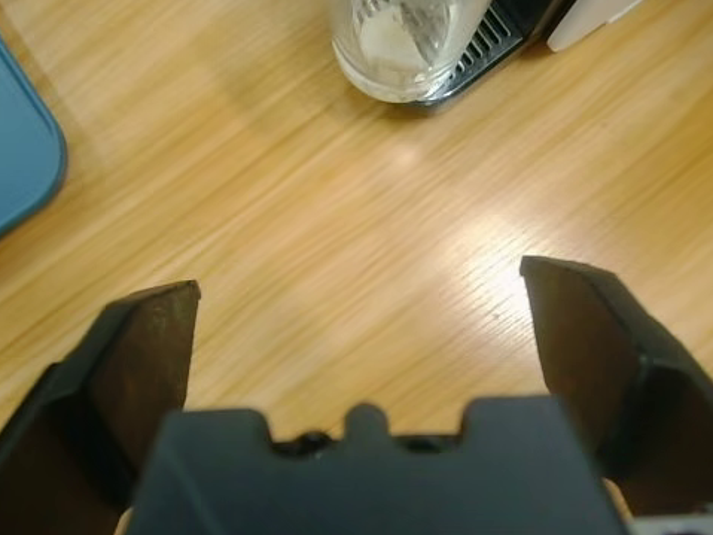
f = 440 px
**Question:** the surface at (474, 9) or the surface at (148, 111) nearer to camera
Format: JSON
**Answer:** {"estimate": "surface at (474, 9)"}

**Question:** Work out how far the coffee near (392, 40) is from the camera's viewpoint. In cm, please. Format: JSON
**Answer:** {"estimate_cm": 18.1}

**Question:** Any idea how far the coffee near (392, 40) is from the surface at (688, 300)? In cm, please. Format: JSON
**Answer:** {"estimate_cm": 21.3}

